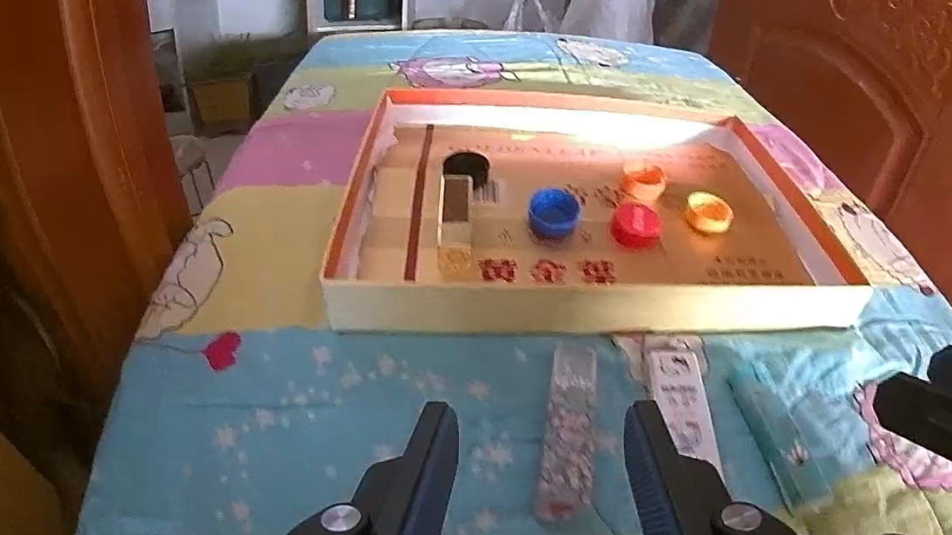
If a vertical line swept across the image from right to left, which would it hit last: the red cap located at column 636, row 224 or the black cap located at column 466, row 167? The black cap
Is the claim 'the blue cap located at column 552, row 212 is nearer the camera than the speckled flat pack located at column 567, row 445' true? No
